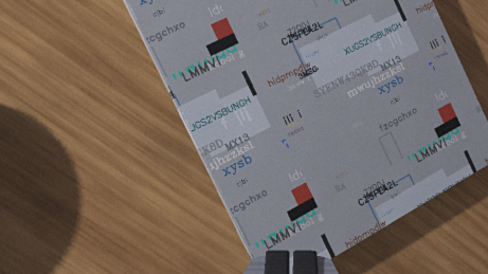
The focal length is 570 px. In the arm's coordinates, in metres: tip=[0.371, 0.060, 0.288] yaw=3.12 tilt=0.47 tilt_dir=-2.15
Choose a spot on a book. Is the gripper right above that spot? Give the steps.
Book: pixel (290, 33)
Spot straight below the gripper: (204, 179)
Error right in the image ≈ 0.046 m
Error up in the image ≈ 0.085 m
Image right, in the arm's axes = (cos(yaw), sin(yaw)) = (cos(3.12), sin(3.12)) = (-1.000, 0.022)
Image up, in the arm's axes = (-sin(yaw), cos(yaw)) = (-0.022, -1.000)
Move = error right × image right + error up × image up = 0.046 × (-1.000, 0.022) + 0.085 × (-0.022, -1.000) = (-0.048, -0.084) m
New position = tip + move = (0.371, 0.060) + (-0.048, -0.084) = (0.323, -0.024) m
Length of the move = √((-0.048)² + (-0.084)²) = 0.097 m
Lined up (within 0.02 m)? 0.097 ≥ 0.02, so no
